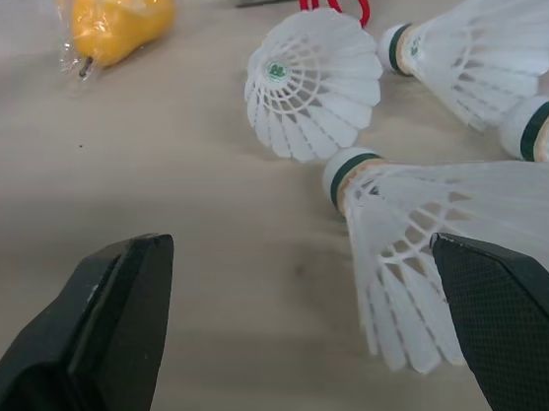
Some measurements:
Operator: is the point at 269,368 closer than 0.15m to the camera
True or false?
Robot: True.
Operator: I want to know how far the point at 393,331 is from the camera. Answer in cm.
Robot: About 12.0cm.
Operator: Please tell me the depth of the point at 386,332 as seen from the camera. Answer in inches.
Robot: About 4.7in.
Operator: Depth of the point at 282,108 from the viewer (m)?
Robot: About 0.201m.
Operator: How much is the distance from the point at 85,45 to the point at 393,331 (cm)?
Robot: About 28.4cm.
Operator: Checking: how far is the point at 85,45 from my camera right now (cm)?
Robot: About 27.8cm.
